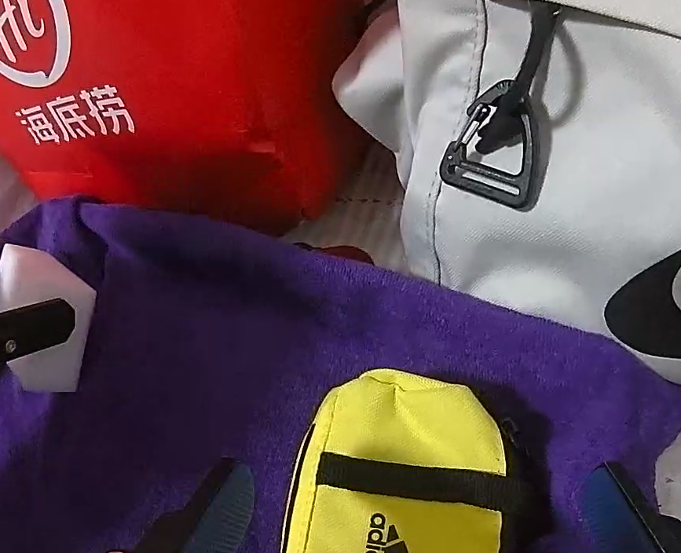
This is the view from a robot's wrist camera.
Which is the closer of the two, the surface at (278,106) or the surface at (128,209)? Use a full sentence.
In this photo, of the surface at (278,106) and the surface at (128,209), the one closer to the camera is the surface at (278,106).

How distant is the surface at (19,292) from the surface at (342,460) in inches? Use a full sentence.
The surface at (19,292) lies at a distance from the surface at (342,460) of about 6.6 inches.

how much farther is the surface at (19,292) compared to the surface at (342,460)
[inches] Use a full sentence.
The front-to-back separation from the surface at (342,460) back to the surface at (19,292) is 1.8 inches.

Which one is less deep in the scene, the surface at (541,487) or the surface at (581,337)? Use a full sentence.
Between the surface at (541,487) and the surface at (581,337), the one that comes first in depth is the surface at (541,487).

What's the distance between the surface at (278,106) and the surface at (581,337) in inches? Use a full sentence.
The surface at (581,337) lies at a distance from the surface at (278,106) of about 5.6 inches.

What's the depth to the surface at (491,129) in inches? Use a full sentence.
The photo places the surface at (491,129) at a depth of 5.5 inches.

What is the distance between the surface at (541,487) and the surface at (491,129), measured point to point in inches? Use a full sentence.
The actual distance between the surface at (541,487) and the surface at (491,129) is close to 4.3 inches.

